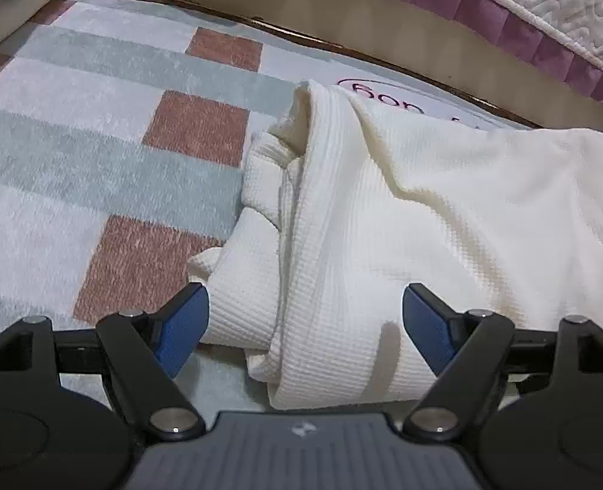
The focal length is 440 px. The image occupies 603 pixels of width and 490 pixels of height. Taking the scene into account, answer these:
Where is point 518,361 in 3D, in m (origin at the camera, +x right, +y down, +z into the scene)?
(0.053, 0.030, 0.097)

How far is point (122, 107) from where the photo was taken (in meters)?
0.290

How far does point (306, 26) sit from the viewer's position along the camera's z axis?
46.0 centimetres

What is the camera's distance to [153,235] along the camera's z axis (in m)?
0.234

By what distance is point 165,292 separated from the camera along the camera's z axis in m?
0.216

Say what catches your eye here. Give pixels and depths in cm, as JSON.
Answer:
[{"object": "cream ribbed garment", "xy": [446, 225], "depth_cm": 19.7}, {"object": "checked rug", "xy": [0, 189], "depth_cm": 21.2}]

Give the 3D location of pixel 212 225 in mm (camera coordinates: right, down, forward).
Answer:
(-52, -11, 253)

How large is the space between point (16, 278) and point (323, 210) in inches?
6.06

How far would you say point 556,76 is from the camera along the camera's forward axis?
18.63 inches

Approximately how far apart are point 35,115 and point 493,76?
0.504m

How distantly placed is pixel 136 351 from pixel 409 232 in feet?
0.452

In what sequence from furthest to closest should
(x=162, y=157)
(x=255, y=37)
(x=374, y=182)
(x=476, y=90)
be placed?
(x=476, y=90)
(x=255, y=37)
(x=162, y=157)
(x=374, y=182)

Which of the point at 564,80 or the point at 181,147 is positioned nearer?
the point at 181,147

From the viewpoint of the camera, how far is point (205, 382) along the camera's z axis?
7.61 inches

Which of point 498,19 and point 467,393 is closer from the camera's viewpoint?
point 467,393

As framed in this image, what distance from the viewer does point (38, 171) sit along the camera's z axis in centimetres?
23.0

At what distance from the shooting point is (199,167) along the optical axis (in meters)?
0.279

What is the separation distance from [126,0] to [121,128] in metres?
0.228
